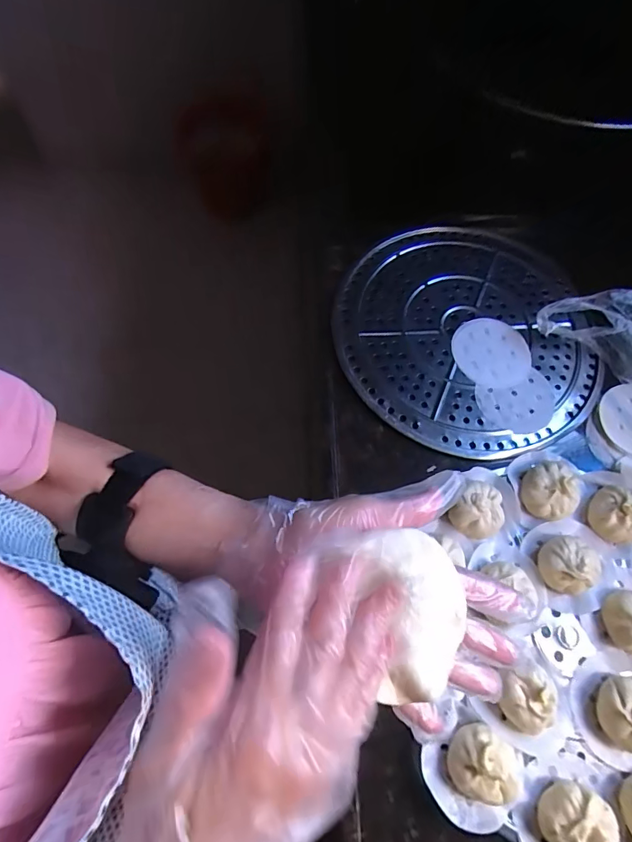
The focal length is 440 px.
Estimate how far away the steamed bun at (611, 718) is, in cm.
40.7
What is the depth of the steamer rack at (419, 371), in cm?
59.3
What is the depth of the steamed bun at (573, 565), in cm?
45.6
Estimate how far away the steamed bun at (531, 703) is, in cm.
40.7
